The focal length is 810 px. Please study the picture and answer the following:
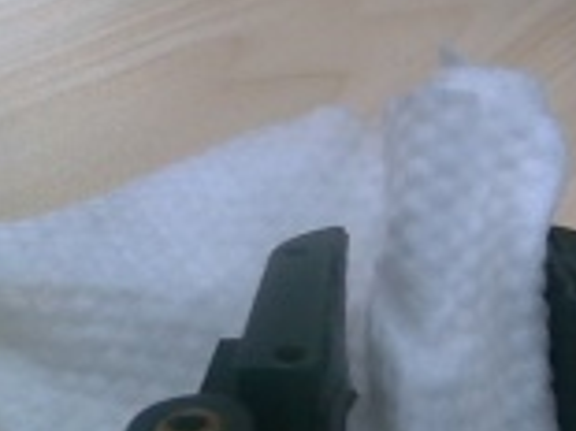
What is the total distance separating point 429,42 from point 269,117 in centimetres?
4.4

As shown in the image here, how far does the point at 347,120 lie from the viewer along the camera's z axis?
14.5cm

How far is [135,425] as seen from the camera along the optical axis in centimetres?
6.9

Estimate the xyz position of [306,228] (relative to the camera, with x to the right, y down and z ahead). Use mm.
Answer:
(3, 2, 115)

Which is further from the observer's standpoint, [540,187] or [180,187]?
[180,187]

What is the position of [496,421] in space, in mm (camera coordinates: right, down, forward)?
(24, 24, 90)

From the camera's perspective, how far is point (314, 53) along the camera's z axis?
173 millimetres

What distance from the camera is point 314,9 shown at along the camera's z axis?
18.3 cm

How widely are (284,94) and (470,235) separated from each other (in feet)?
0.249

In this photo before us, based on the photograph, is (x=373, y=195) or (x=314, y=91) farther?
(x=314, y=91)

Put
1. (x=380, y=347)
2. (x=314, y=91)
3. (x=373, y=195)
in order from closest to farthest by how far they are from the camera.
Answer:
(x=380, y=347) → (x=373, y=195) → (x=314, y=91)

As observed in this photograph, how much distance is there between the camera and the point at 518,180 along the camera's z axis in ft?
0.323

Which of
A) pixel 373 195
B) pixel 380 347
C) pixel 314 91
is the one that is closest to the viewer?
pixel 380 347

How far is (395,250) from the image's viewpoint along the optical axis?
99mm

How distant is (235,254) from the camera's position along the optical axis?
4.21 inches

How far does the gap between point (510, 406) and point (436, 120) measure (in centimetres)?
3.7

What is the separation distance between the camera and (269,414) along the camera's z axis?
7.2 cm

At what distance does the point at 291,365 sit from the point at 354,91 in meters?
0.103

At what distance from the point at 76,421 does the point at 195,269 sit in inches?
0.89

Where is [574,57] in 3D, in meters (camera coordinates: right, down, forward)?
(0.065, -0.036, 0.180)

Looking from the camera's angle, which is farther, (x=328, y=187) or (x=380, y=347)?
(x=328, y=187)

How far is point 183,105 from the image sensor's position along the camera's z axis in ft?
0.526
